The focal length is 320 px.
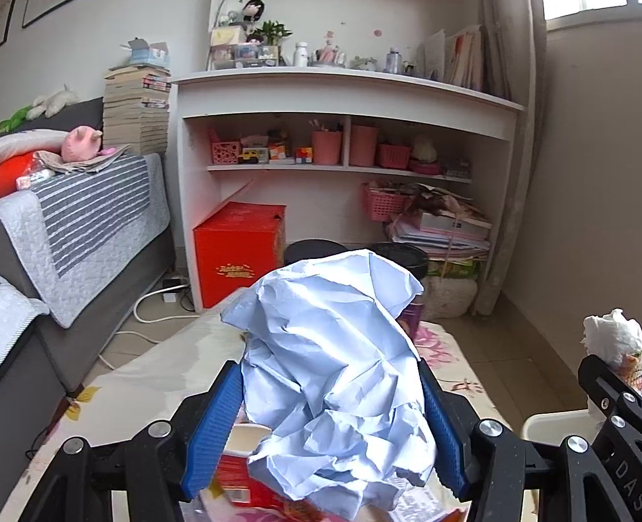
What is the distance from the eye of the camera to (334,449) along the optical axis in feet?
0.258

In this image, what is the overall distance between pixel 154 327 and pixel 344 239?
0.848 m

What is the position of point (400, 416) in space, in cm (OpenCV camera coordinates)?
(2.3, 4.5, 8.2)

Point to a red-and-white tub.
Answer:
(241, 466)

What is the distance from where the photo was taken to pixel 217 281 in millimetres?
1003

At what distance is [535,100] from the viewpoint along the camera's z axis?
28.00 inches

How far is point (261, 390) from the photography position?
103 millimetres

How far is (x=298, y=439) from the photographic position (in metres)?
0.084

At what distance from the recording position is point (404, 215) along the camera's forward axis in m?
1.023

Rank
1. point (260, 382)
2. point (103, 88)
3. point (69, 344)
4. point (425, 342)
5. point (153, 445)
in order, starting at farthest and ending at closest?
point (103, 88), point (69, 344), point (425, 342), point (260, 382), point (153, 445)

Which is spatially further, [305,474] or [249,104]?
[249,104]

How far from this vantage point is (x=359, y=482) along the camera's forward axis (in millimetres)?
71

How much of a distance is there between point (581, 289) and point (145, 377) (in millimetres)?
1029

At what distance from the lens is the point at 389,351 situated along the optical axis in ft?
0.344

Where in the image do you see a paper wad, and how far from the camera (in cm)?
[337, 373], 9.7 cm

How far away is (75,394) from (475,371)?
3.642 feet

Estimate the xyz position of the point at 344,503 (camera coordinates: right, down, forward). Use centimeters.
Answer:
(0.7, 6.8, 7.1)

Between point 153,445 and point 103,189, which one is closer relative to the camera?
point 153,445

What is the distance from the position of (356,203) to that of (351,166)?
25.2cm
